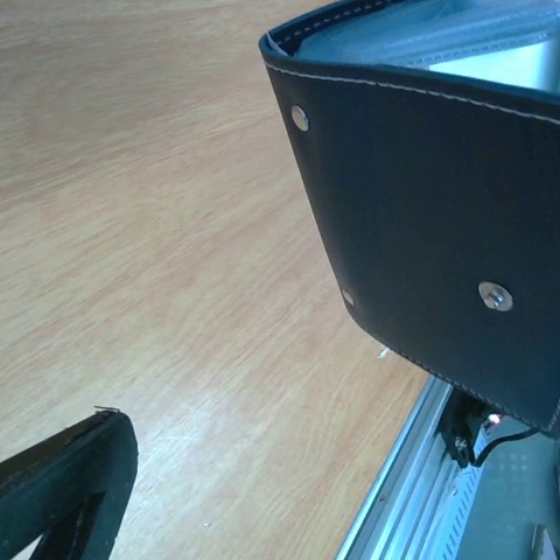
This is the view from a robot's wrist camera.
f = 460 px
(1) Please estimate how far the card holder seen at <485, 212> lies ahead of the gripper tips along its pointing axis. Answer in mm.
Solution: 18
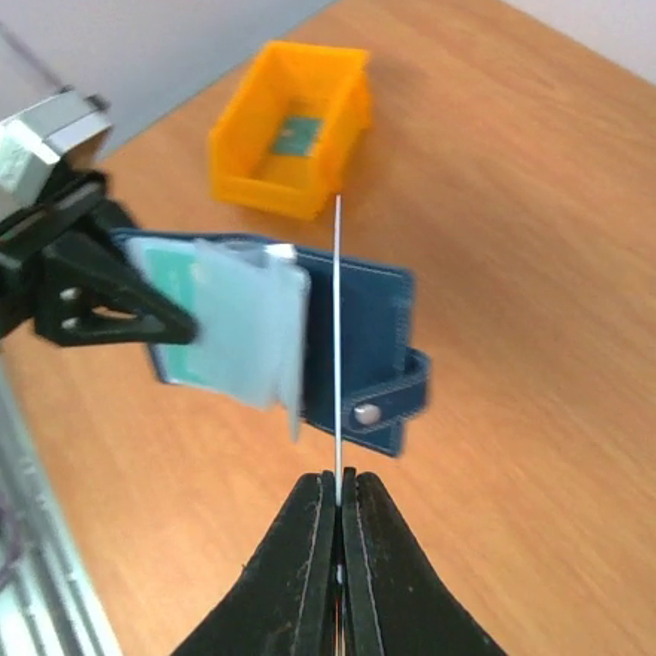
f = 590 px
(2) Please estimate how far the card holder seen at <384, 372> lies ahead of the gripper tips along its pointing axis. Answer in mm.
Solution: 151
